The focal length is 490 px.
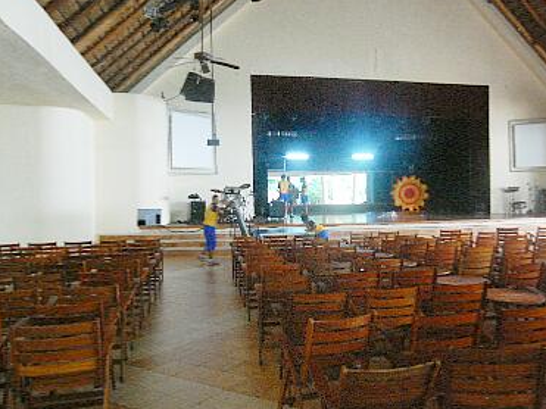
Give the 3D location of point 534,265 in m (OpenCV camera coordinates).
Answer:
(2.87, 0.67, 5.08)

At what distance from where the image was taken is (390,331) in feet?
13.0

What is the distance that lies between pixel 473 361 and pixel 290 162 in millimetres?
18376

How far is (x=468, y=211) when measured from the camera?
1855 centimetres

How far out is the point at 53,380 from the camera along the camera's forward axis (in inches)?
124

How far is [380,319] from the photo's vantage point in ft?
12.3

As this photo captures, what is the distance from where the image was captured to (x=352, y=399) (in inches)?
90.8

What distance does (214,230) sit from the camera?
11656 millimetres

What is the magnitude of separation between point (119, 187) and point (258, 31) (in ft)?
22.0

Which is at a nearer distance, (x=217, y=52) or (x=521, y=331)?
(x=521, y=331)

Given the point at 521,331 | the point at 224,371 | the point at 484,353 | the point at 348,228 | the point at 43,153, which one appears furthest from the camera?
the point at 348,228

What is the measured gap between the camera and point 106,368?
128 inches

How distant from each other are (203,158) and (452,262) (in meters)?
10.5

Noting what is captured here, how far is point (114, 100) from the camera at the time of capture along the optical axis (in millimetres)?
14331

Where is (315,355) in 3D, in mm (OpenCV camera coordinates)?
(273, 937, 3006)

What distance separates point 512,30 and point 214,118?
11548mm

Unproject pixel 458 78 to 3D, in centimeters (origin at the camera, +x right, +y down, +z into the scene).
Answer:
(694, -469, 1758)

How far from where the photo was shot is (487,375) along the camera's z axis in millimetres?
2303

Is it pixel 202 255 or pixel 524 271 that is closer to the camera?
pixel 524 271

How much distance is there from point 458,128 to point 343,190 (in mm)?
5553

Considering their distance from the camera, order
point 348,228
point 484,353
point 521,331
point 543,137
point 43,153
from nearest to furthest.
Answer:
point 484,353 < point 521,331 < point 43,153 < point 348,228 < point 543,137

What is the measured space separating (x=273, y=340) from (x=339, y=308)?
1.54 m

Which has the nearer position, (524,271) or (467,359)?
(467,359)
